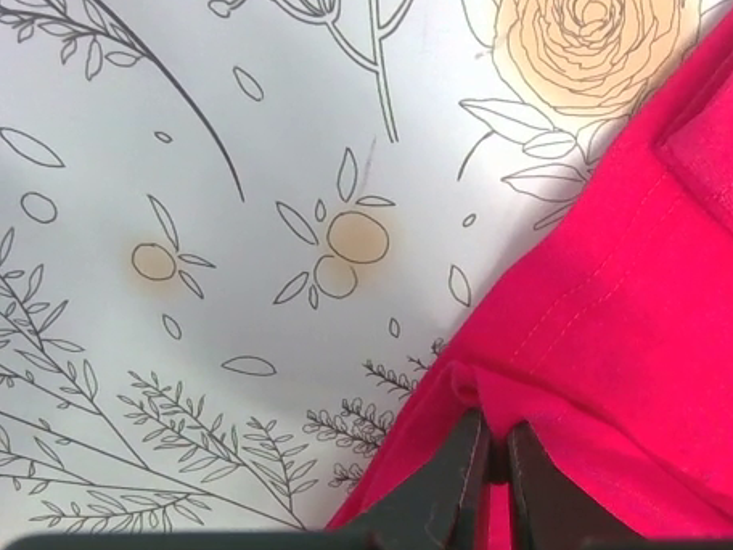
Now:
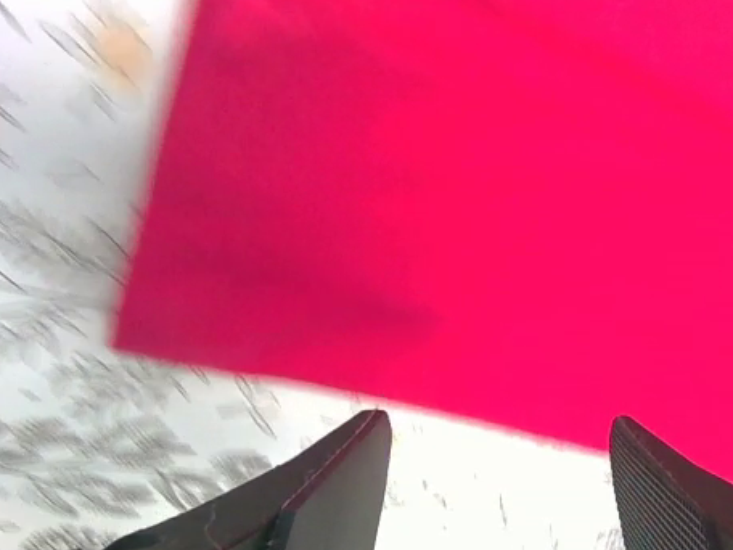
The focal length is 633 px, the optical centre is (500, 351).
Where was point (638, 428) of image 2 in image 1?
on the gripper
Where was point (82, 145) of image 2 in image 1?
[275, 337]
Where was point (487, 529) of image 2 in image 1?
out of view
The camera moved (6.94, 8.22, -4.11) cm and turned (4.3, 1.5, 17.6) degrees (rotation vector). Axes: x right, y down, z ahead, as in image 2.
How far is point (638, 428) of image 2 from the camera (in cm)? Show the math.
Match in image 1: it moves with the camera, so can't triangulate
Estimated depth: about 13.2 cm
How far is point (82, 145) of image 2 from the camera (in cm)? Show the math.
Match in image 1: (275, 337)
Lens distortion: small
With the camera's turn undone = (275, 337) rotated by (-4.3, -1.5, -17.6) degrees = (269, 456)
Parallax in y = 456 - 145 = 311 px
Pixels from centre = 456 - 351 = 105 px
Depth = (focal length * move down - pixels from centre * move ahead) / parallax = (633 * 8.22 - 105 * (-4.11)) / 311 = (5203.26 - (-431.55)) / 311 = 5634.81 / 311 = 18.1 cm
